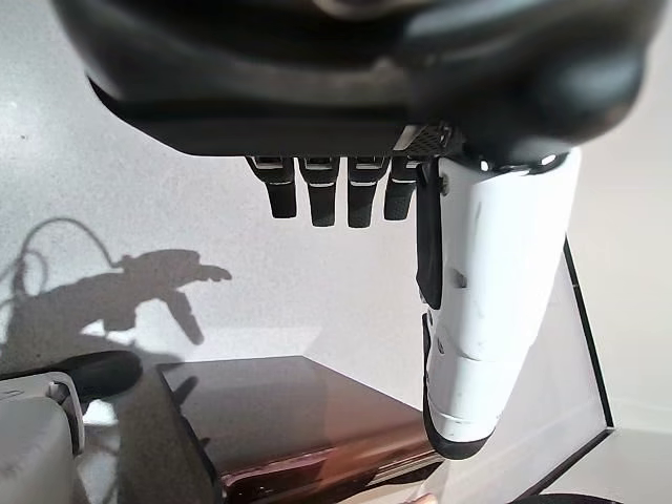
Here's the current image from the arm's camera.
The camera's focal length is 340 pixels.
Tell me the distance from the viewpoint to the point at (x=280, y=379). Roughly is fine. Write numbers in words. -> twenty-one inches
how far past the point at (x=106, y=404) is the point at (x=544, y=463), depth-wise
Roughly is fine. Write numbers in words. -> twenty-six inches
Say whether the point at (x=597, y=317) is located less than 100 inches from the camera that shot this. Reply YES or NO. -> YES
